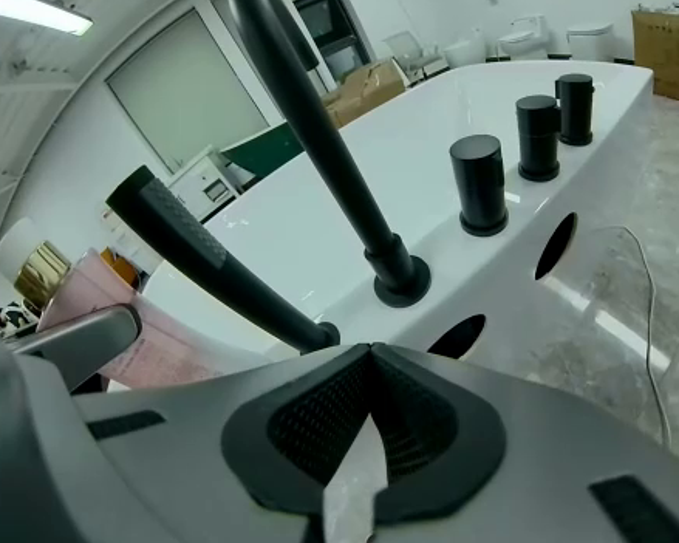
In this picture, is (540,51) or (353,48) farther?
(353,48)

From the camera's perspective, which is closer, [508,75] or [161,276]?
[508,75]

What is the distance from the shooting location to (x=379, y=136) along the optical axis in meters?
0.741

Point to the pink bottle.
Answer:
(90, 286)

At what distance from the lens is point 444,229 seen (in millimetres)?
217

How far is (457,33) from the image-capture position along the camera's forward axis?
223.1 centimetres

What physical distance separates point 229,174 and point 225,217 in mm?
2666

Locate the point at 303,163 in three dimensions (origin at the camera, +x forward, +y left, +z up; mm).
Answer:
(745, 129, 363)

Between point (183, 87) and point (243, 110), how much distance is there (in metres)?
0.913

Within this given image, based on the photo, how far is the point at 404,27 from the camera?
2274 millimetres

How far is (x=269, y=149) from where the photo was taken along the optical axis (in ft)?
8.097

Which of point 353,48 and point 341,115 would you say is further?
point 353,48

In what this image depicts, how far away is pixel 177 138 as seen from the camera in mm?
2685

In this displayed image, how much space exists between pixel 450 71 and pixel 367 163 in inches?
21.49

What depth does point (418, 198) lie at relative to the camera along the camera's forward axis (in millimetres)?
858

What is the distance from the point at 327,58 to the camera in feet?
8.530

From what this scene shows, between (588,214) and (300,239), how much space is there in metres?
0.789

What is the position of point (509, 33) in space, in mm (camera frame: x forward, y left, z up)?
(1578, -2133, 3075)

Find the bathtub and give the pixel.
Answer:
(342, 223)
